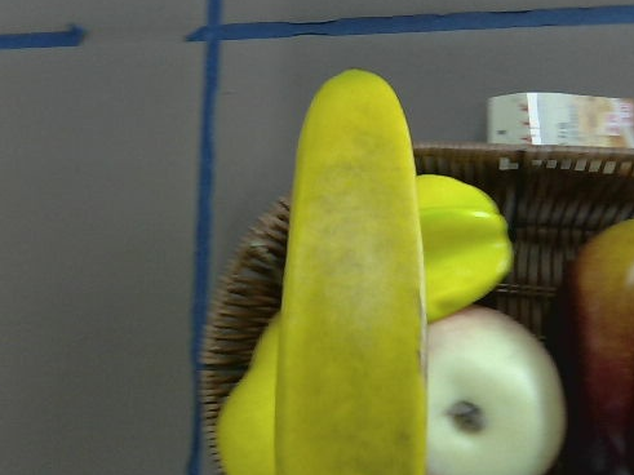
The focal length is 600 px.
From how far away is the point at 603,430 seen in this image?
232 millimetres

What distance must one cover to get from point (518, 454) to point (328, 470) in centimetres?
14.9

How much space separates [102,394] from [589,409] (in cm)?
26.9

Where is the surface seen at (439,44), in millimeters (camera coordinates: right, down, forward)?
(69, -109, 335)

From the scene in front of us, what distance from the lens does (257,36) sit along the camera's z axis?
0.355m

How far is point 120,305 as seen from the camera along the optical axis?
0.365 m

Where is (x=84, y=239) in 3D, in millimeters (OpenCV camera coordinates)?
(-146, 1, 371)

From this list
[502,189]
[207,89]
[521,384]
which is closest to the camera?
[521,384]

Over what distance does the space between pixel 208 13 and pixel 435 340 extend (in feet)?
0.787

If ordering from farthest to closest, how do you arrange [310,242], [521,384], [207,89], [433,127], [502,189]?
[207,89], [433,127], [502,189], [521,384], [310,242]

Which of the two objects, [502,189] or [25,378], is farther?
[25,378]

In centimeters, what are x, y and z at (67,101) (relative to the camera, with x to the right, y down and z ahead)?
(-16.2, -8.8, 37.7)

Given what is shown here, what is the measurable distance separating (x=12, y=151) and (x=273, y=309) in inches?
8.32

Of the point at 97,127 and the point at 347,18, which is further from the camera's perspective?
the point at 97,127

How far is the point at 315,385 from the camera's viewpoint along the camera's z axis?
12.4cm

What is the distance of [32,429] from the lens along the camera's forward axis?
0.372m

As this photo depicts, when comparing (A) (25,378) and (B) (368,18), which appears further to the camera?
(A) (25,378)

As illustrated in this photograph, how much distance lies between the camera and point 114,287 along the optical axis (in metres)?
0.366

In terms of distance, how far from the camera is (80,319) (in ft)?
1.211

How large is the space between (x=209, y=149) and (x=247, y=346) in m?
0.123

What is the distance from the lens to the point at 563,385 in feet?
0.824

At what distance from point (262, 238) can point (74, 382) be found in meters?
0.165

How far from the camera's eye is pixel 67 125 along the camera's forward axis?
37.6cm
